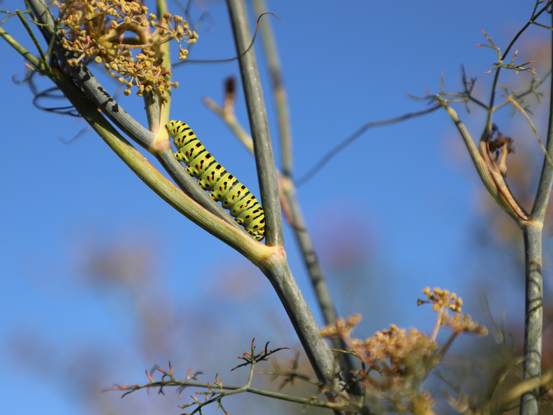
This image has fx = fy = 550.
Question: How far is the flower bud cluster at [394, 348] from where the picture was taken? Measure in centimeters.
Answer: 15.7 centimeters

